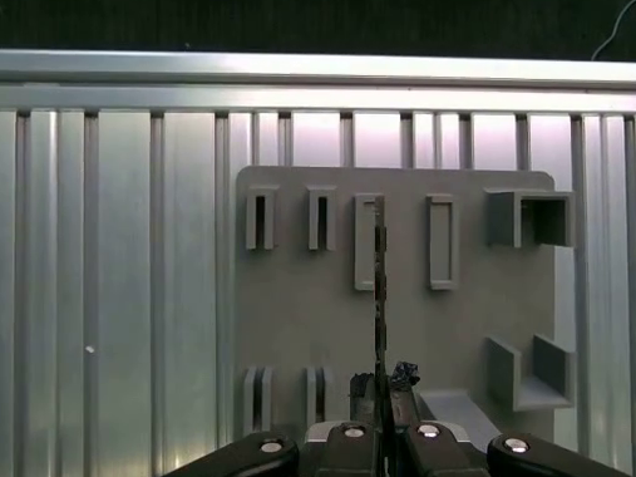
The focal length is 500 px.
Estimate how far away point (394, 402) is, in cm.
13.1
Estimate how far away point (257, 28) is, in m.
1.124
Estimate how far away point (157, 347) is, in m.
0.305
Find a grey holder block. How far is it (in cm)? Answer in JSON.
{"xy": [543, 388], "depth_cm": 29.8}
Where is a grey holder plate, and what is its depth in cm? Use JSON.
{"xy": [468, 257], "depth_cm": 32.0}
